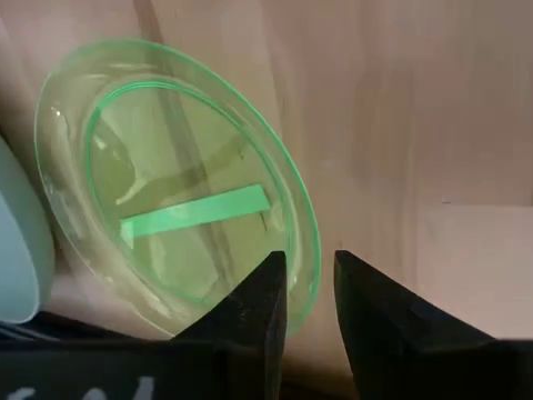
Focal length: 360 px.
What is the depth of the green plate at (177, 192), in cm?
18.1
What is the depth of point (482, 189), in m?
0.119
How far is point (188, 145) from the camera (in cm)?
16.2
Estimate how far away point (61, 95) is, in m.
0.183
